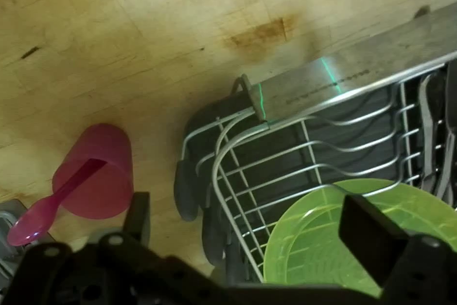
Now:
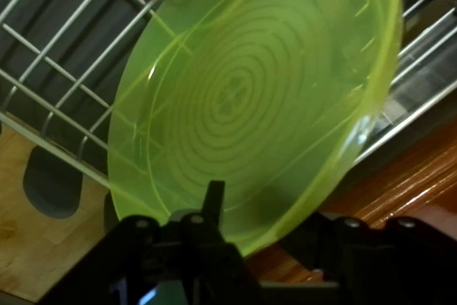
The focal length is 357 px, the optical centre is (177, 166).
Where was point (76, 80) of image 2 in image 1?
[257, 206]
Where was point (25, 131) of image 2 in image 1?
[246, 250]
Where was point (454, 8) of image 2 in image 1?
out of view
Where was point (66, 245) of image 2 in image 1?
hidden
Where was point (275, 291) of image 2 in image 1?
on the gripper
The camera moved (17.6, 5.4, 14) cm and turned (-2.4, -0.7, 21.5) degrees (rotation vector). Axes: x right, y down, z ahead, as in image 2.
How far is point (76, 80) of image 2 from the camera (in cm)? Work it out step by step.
Same point in image 1: (257, 206)
Lens distortion: small
With the camera's turn undone = (257, 206) rotated by (2.4, 0.7, -21.5) degrees = (268, 158)
Shift in x = 268 - 76 = 192 px
Pixels from centre = 268 - 177 = 91 px
Depth = (focal length * move right - pixels from centre * move ahead) / shift = (357 * 17.6 - 91 * 14) / 192 = (6283.2 - 1274) / 192 = 5009.2 / 192 = 26.1 cm
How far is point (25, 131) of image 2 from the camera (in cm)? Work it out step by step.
Same point in image 1: (246, 250)
Lens distortion: small
With the camera's turn undone = (246, 250) rotated by (2.4, 0.7, -21.5) degrees = (273, 203)
Shift in x = 273 - 25 = 248 px
Pixels from centre = 273 - 177 = 96 px
Depth = (focal length * move right - pixels from centre * move ahead) / shift = (357 * 17.6 - 96 * 14) / 248 = (6283.2 - 1344) / 248 = 4939.2 / 248 = 19.9 cm
